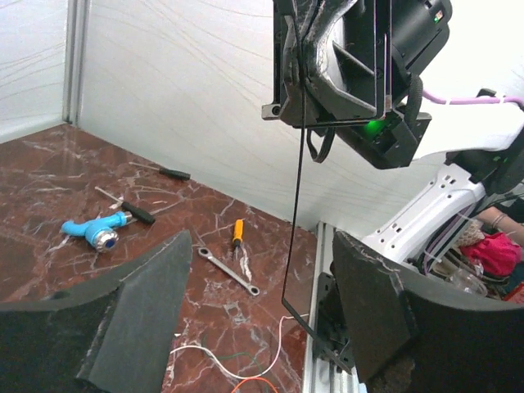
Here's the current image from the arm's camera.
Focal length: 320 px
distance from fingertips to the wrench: 44.1 cm
